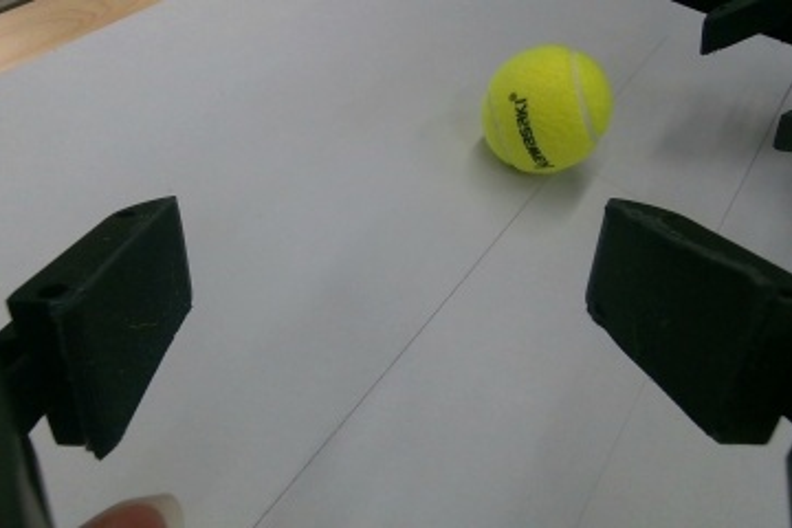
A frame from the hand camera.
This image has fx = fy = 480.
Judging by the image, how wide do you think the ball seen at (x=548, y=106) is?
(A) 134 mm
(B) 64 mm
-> B
